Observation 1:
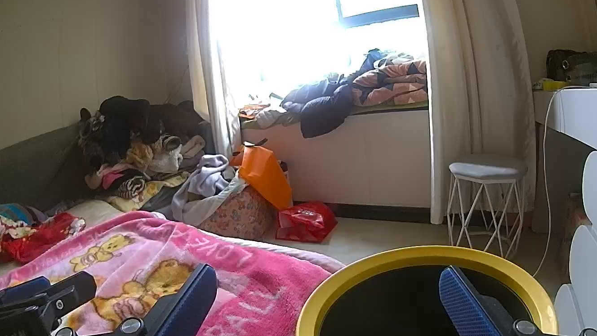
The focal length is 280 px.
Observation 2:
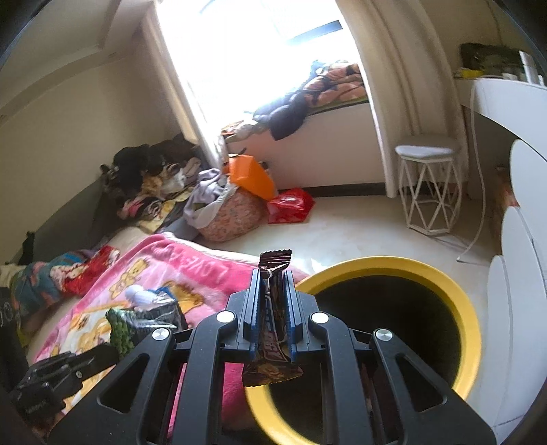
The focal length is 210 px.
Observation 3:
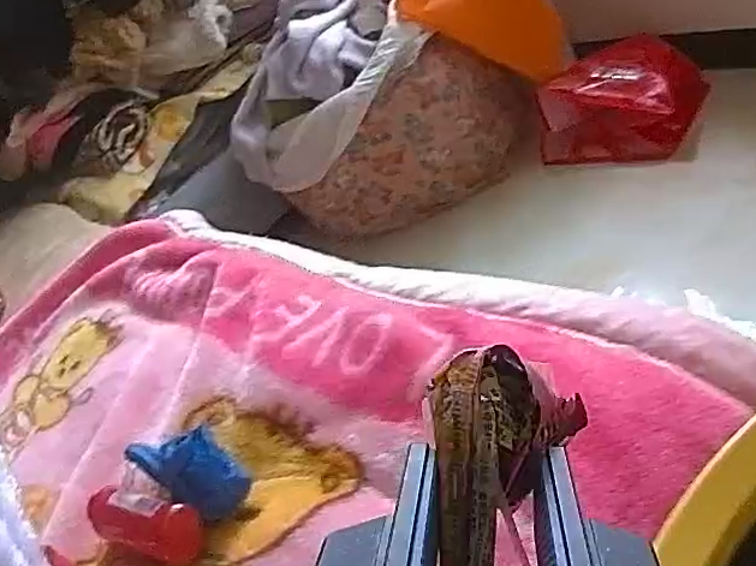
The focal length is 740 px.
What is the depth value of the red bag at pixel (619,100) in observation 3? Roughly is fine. About 139cm
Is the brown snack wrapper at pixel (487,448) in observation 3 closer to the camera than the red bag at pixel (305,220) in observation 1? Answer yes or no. Yes
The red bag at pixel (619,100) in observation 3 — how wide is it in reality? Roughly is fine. About 35cm
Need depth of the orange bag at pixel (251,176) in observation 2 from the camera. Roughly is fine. About 152cm
